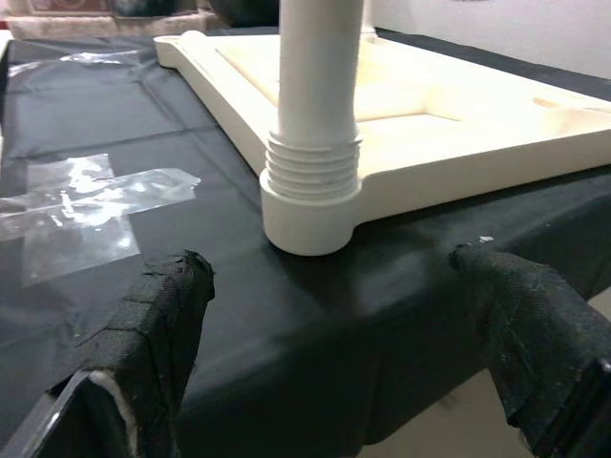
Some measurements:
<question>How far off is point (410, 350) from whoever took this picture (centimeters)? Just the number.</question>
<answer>21.3</answer>
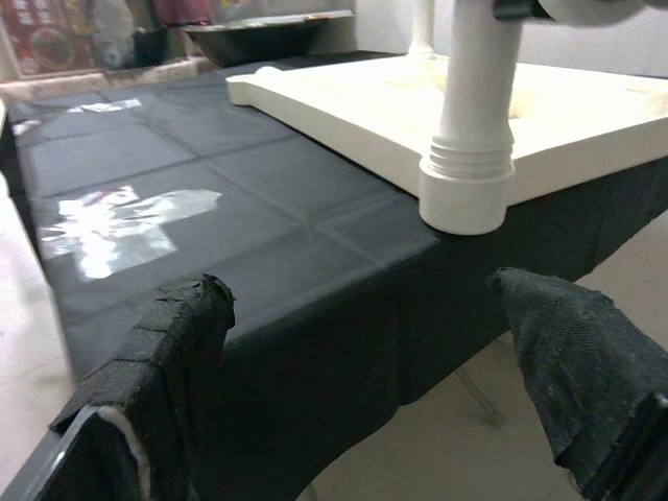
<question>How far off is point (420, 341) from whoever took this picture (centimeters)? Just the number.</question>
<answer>27.7</answer>
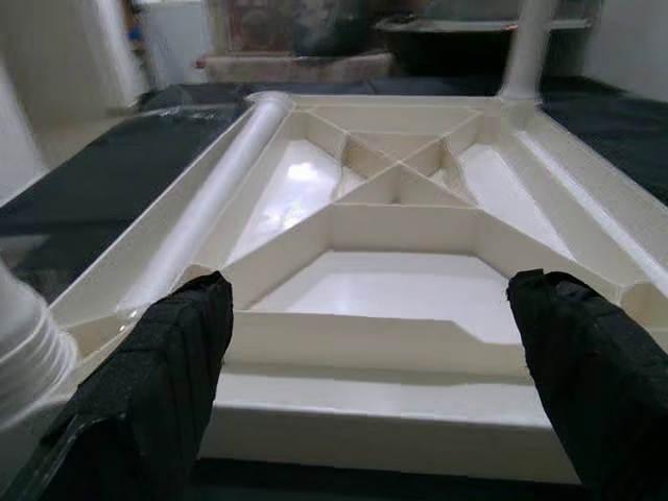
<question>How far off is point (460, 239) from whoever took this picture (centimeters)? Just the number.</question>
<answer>26.4</answer>
